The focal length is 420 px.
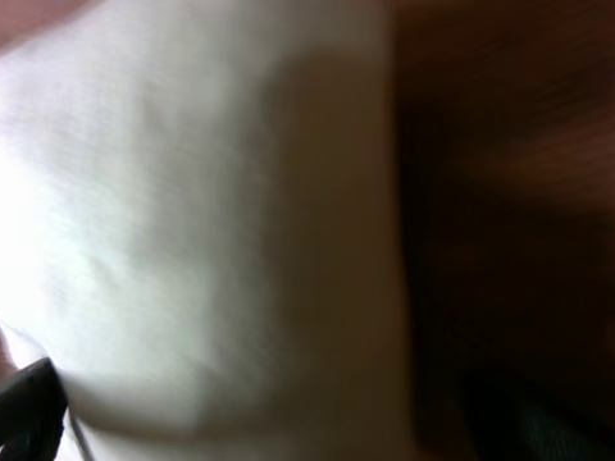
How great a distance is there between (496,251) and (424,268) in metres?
0.017

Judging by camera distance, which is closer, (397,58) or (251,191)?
(251,191)

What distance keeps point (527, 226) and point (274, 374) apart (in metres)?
0.063

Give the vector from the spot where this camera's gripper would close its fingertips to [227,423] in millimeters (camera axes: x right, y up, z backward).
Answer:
(-7, -1, 19)

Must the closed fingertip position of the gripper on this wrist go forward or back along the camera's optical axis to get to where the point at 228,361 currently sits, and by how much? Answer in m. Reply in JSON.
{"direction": "back", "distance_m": 0.022}

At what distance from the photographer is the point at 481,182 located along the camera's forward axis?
0.098m

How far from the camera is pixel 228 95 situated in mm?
70

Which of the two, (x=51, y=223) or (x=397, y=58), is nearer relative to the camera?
(x=51, y=223)

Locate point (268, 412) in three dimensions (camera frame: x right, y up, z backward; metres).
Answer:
(-0.007, -0.033, -0.075)

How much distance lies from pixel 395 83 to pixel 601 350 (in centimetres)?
7.5

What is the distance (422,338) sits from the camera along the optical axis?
0.107 metres

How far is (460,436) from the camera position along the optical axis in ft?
0.338

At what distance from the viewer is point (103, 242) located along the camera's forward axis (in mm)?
74

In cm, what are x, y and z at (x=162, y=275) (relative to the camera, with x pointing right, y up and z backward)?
(-2.6, -0.8, -7.2)

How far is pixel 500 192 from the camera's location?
3.79 inches

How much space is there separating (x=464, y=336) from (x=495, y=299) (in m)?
0.012

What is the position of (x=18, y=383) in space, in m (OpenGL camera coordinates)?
(-0.054, -0.029, -0.074)

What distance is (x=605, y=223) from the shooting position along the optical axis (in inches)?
3.40

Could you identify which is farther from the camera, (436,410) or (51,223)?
(436,410)

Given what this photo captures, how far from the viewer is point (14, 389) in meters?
0.072

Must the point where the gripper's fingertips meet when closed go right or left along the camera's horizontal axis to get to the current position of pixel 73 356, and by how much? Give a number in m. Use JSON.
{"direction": "left", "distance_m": 0.040}

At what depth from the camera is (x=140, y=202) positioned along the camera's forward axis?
72mm

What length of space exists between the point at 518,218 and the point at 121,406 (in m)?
0.092

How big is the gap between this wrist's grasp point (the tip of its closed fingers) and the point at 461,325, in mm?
46
